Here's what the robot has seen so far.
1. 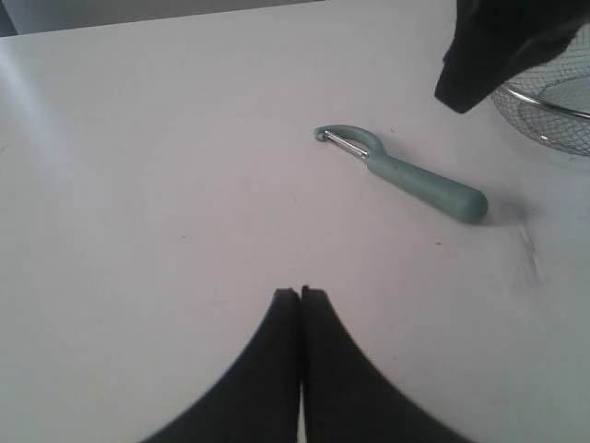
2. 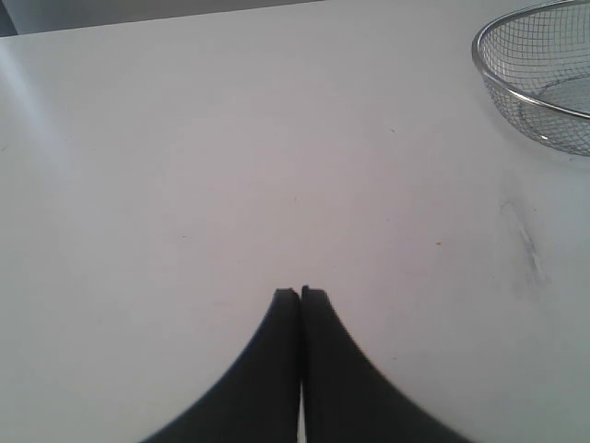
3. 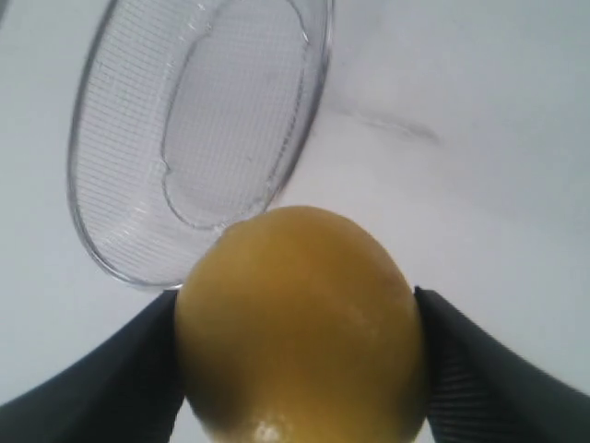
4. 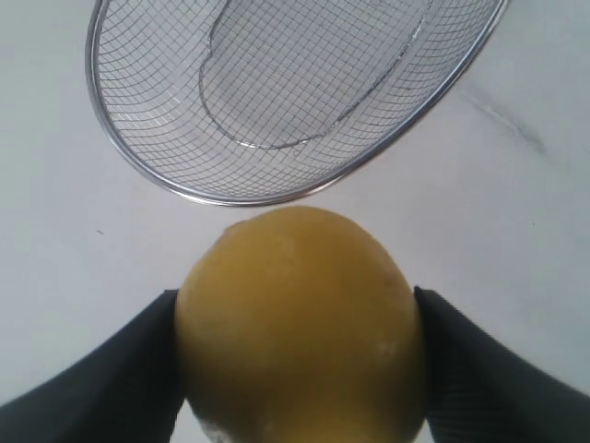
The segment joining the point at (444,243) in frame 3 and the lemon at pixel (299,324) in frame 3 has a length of 23.7 centimetres.
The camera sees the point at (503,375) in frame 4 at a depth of 7.7 centimetres.
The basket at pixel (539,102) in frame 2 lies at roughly 31.2 centimetres from the camera.
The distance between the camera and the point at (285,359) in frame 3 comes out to 9.1 centimetres.
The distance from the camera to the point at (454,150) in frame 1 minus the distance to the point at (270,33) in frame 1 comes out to -23.6 centimetres.
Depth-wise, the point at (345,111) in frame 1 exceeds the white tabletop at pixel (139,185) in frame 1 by 6.4 centimetres.
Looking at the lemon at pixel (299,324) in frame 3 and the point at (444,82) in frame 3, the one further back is the point at (444,82) in frame 3.
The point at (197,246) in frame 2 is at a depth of 31.1 centimetres.
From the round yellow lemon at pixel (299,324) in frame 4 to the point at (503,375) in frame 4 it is 3.7 centimetres.
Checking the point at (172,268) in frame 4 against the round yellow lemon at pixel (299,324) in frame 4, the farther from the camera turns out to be the point at (172,268) in frame 4.
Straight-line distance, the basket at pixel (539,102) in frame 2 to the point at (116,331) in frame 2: 30.8 centimetres.
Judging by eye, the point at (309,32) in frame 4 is 32.8 centimetres from the camera.
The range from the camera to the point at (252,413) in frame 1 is 6.6 centimetres.
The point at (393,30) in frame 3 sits 35.7 centimetres from the camera.
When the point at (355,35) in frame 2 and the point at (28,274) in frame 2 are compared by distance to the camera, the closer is the point at (28,274) in frame 2.
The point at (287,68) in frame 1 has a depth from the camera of 51.7 centimetres.
